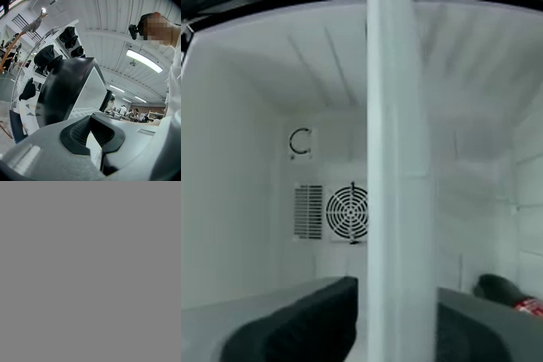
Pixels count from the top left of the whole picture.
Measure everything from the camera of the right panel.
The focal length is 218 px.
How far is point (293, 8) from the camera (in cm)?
17.4
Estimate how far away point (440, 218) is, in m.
0.33
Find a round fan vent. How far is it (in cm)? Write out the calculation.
Pixel: (348, 211)
Edges: (347, 186), (347, 239)
Size in pixels = 239 - 186 = 53 px
Real size ~ 8.5 cm
Depth = focal length * real size / size in pixels = 218 * 8.5 / 53 = 35.0 cm
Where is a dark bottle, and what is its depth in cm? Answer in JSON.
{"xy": [530, 304], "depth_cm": 18.2}
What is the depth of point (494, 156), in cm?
32.9
